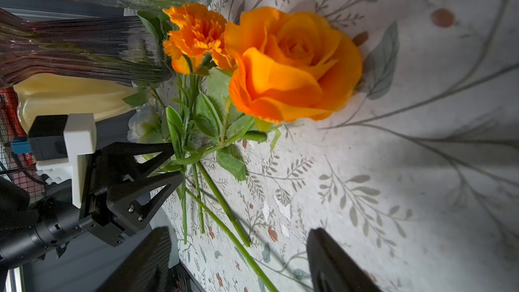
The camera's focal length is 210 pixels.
Counting only the direction the gripper points, the orange rose at (297, 74) is ahead of the jaw tips by 27 millimeters.
Taken left-right from the claw, the orange rose at (297, 74) is located 24 millimeters right.
To face the orange rose at (297, 74) head-on, the arm should shift in its camera frame up.
